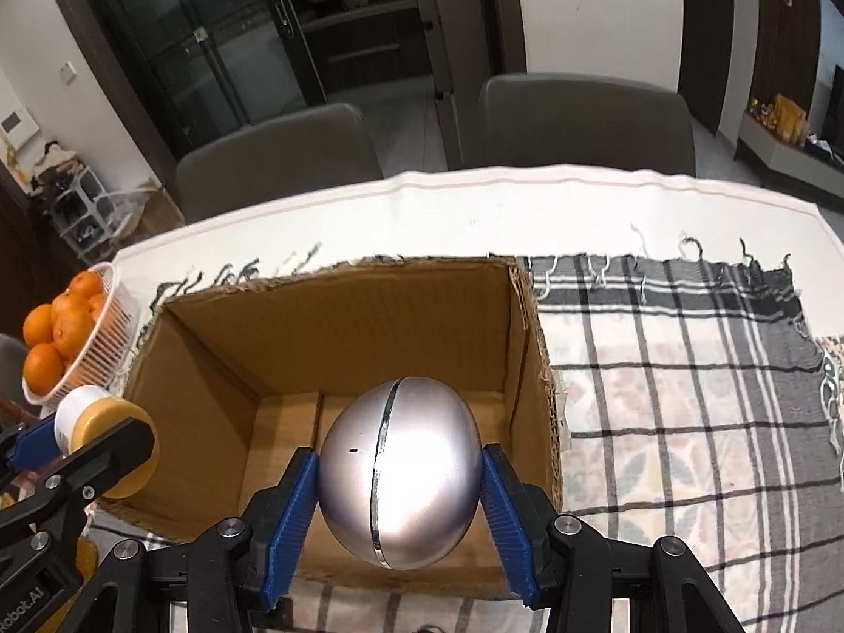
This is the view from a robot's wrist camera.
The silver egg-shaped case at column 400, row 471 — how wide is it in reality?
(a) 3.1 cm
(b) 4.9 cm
b
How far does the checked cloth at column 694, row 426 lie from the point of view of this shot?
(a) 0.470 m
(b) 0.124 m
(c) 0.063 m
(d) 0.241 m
d
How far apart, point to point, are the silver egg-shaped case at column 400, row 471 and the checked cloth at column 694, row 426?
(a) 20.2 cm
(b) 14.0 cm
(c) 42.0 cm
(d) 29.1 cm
d
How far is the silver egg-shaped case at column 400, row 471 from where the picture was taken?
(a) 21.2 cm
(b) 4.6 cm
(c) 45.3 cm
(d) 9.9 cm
d
